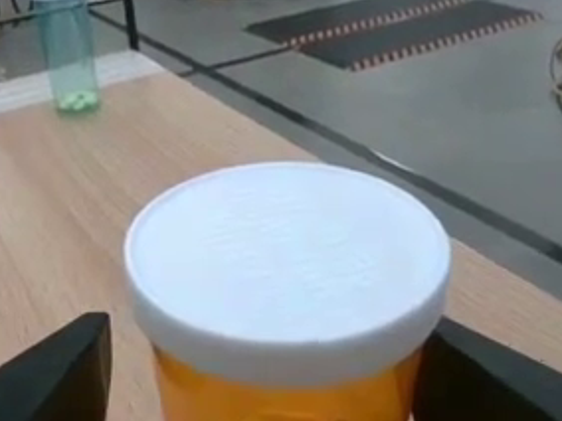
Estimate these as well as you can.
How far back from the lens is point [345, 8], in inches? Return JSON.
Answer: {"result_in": 150.9}
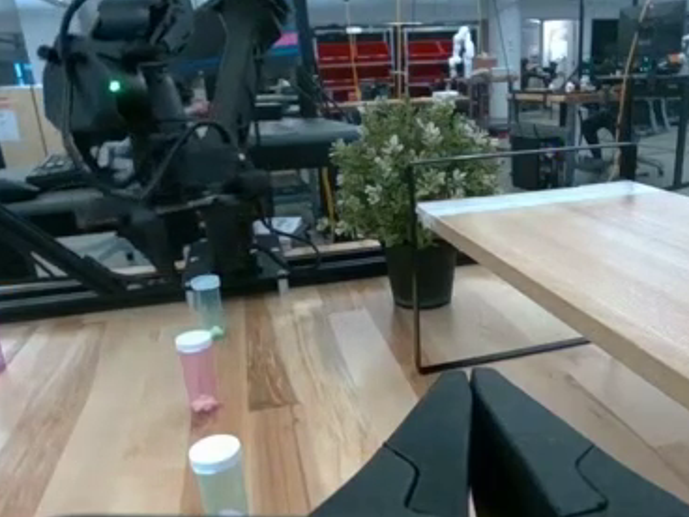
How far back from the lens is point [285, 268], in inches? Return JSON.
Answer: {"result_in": 30.2}
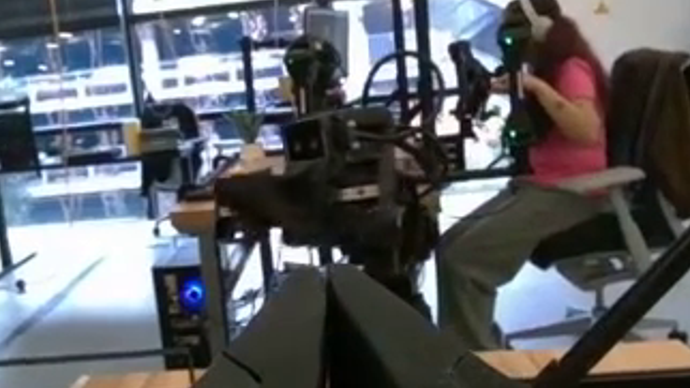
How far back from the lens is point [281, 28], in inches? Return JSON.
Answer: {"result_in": 172.1}
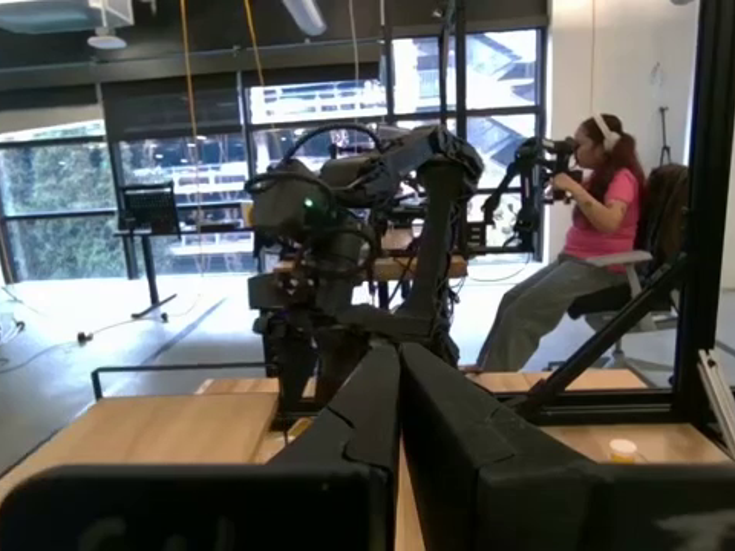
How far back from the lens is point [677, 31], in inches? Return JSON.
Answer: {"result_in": 152.8}
